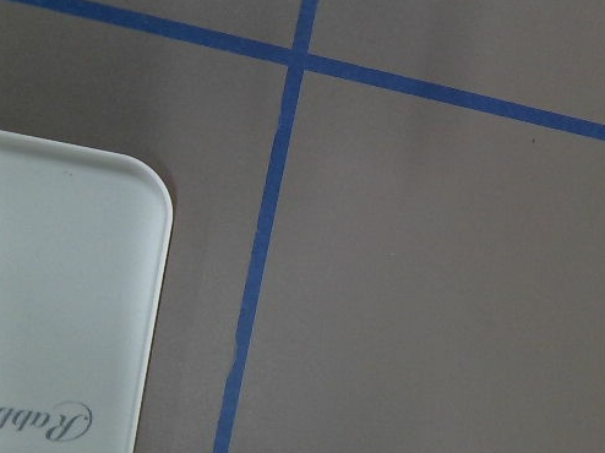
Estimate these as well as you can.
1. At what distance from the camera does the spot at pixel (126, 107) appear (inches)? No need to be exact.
14 inches.
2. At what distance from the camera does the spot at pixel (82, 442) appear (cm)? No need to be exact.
36 centimeters.
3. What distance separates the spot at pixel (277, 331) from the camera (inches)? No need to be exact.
15 inches.
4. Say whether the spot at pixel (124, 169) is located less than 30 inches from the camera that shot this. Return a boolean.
True
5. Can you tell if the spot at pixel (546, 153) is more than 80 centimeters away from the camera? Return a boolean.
False
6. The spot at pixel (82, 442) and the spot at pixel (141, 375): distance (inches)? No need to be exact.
2 inches.
